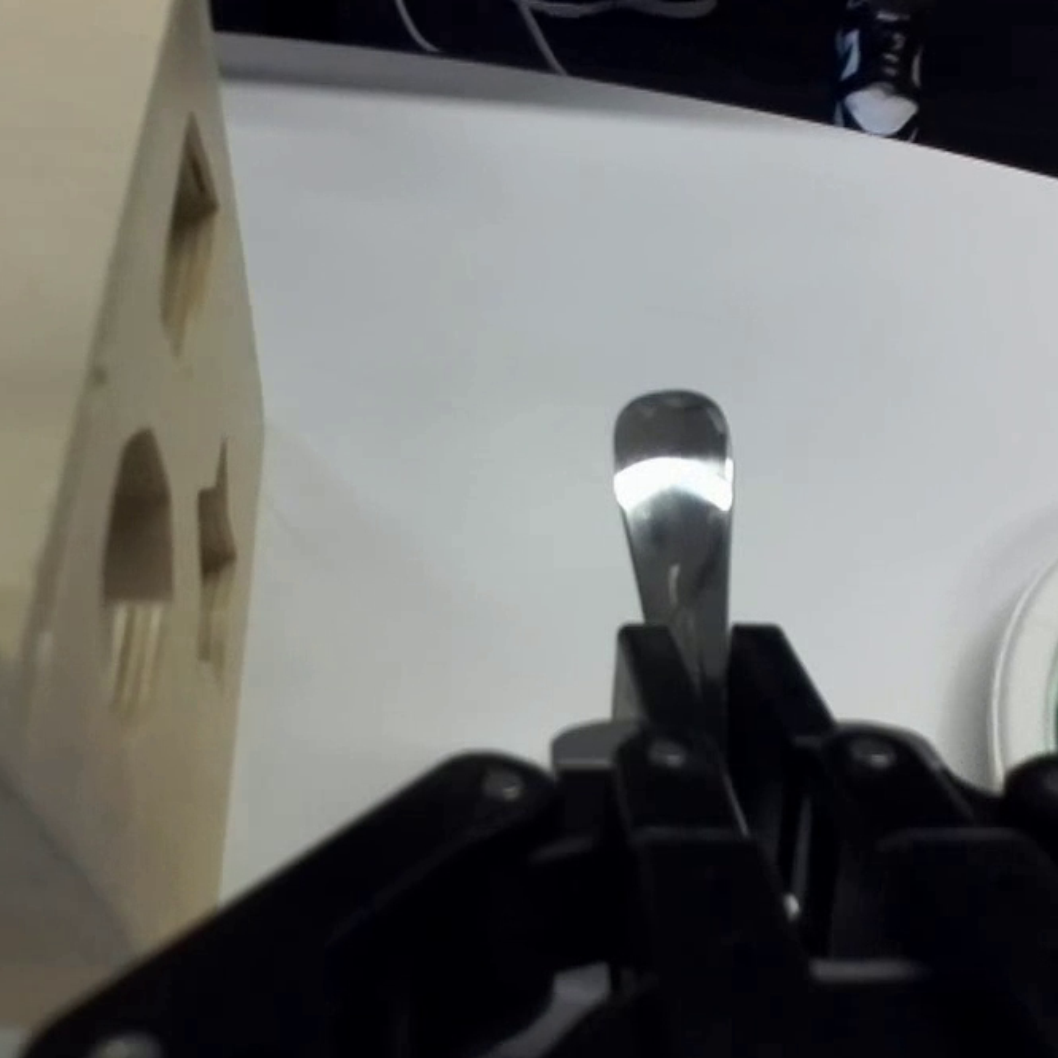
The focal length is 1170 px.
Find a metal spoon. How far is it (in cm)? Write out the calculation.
Position in the image: (676, 492)
Opposite edges: (627, 539), (729, 539)
Size in pixels = 729 - 627 = 102 px
Real size ~ 1.6 cm
Depth = focal length * real size / size in pixels = 1170 * 1.6 / 102 = 18.4 cm
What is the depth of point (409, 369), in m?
0.294
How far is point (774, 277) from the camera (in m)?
0.321
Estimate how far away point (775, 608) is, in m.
0.268
